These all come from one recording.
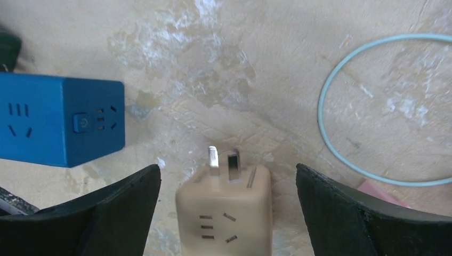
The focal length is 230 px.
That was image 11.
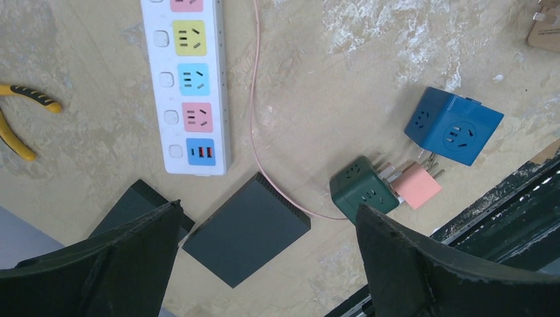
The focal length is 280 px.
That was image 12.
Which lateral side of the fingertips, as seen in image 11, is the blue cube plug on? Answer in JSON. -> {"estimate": "left"}
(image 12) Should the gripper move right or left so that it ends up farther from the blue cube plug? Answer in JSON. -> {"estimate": "left"}
